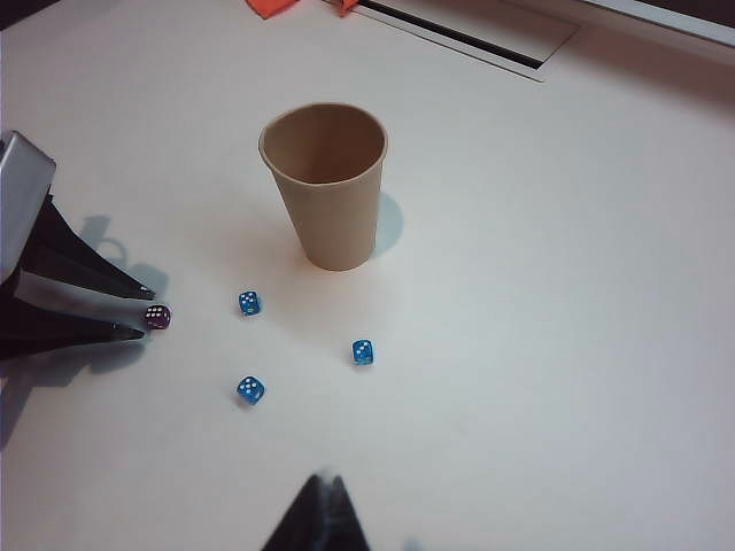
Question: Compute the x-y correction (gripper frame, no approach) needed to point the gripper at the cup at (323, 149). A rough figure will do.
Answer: Left: 3 cm, then down: 3 cm

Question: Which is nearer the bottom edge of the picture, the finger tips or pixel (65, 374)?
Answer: The finger tips

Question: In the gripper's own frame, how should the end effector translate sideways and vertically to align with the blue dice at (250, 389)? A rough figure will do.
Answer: Left: 7 cm, then down: 14 cm

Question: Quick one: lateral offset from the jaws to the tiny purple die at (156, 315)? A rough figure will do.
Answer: Left: 14 cm

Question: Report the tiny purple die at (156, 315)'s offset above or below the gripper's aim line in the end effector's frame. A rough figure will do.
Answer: Down: 12 cm

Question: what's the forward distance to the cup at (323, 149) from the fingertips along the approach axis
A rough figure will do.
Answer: 28 cm

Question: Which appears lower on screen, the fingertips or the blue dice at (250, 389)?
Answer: The fingertips

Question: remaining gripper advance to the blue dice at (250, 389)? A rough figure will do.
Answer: 16 cm

